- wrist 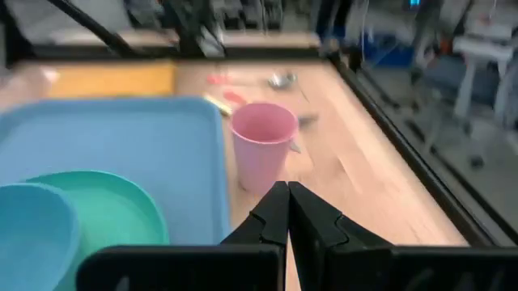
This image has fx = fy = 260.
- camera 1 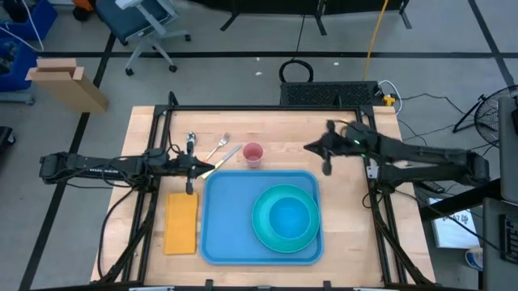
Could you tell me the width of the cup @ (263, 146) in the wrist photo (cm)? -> 6.9 cm.
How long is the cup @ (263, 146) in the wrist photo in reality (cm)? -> 11.4 cm.
